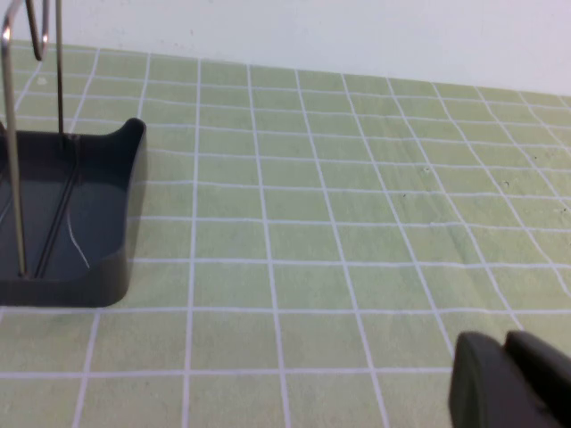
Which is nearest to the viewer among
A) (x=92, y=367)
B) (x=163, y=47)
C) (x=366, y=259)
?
(x=92, y=367)

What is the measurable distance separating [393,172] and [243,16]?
0.284 m

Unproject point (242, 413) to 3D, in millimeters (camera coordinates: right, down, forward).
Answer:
(-27, 123, 357)

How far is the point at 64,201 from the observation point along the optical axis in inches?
19.20

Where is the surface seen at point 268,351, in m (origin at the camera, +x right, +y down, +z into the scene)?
(-0.011, 0.092, 0.396)

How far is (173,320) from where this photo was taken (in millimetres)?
404

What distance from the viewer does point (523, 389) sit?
9.2 cm

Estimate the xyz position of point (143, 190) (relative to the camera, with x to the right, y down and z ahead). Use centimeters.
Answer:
(-13.0, -3.3, 50.3)

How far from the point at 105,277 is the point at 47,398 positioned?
0.287ft

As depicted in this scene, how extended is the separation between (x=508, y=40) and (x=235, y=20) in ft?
1.229

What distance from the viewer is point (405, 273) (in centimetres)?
48.1

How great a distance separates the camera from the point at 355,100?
0.708 meters

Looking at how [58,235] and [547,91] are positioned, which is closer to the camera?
[58,235]

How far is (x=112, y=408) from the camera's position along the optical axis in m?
0.346

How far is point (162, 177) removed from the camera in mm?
530

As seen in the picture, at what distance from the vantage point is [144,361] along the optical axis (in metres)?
0.375

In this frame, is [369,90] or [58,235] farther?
[369,90]

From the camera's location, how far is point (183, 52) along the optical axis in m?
0.714

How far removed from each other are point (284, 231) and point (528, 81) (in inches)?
20.17

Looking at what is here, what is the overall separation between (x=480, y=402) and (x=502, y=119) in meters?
0.711

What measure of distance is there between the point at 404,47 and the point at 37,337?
0.589m

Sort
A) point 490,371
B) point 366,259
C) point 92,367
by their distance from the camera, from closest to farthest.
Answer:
point 490,371, point 92,367, point 366,259
